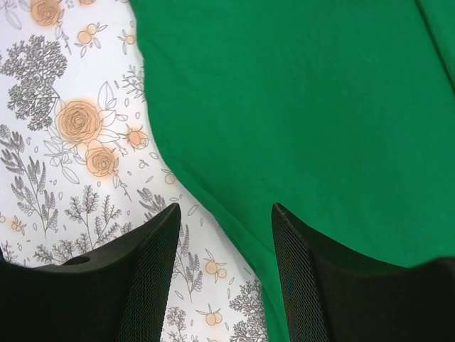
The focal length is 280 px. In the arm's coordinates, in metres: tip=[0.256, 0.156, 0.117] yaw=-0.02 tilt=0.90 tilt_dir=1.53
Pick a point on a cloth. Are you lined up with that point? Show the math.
Cloth: at (313, 106)
Going straight down, the gripper lands at: (224, 198)
Gap right in the image ≈ 0.081 m
Gap up in the image ≈ 0.083 m
Image right, in the arm's axes = (cos(yaw), sin(yaw)) = (cos(-0.02), sin(-0.02)) = (1.000, -0.020)
Image up, in the arm's axes = (-sin(yaw), cos(yaw)) = (0.020, 1.000)
Move = gap right × image right + gap up × image up = 0.081 × (1.000, -0.020) + 0.083 × (0.020, 1.000) = (0.083, 0.081) m
Target = tip + move = (0.256, 0.156) + (0.083, 0.081) = (0.339, 0.237) m
Length of the move = √(0.083² + 0.081²) = 0.116 m
Lined up (within 0.02 m)? 0.116 ≥ 0.02, so no
